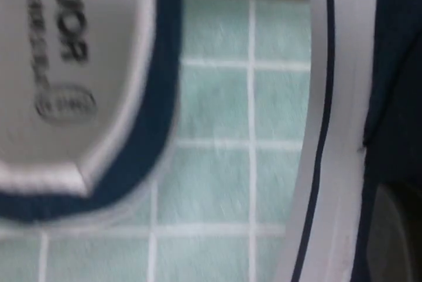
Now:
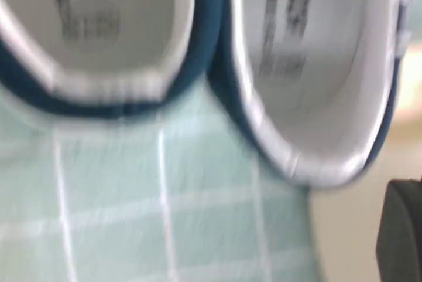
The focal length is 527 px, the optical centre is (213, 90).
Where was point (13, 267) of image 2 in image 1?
out of view
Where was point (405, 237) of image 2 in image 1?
on the gripper
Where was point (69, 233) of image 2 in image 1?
out of view
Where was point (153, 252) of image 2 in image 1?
out of view
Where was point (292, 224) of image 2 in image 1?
out of view
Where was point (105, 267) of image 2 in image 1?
out of view
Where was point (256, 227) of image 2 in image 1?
out of view
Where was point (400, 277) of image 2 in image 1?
on the gripper
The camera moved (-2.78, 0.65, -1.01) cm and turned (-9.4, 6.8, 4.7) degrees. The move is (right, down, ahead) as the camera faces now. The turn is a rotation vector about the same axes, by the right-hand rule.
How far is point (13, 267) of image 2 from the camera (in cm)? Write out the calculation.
Same point in image 1: out of view, so can't triangulate
Depth: about 24.9 cm
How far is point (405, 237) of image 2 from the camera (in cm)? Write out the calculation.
Same point in image 1: it moves with the camera, so can't triangulate
Depth: about 9.7 cm
